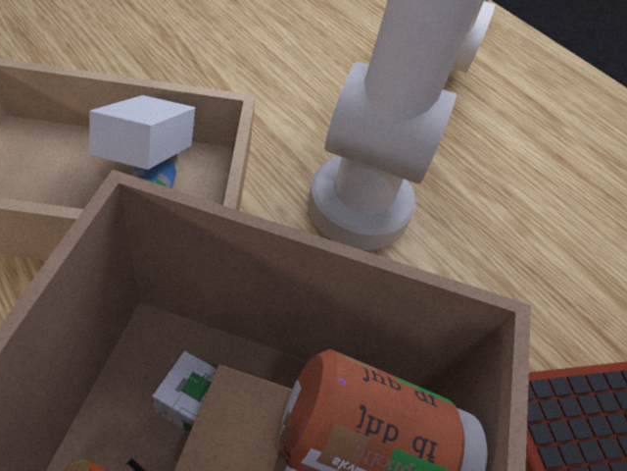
### Of the box located at column 140, row 130 and point column 154, row 92, which one is farther from the camera?
point column 154, row 92

### Can you measure point column 125, row 80 to the box located at column 140, row 130? In mm, please.
130 mm

### How far into the scene is point column 615, row 183, counting from the camera? In mm, please.
718 mm

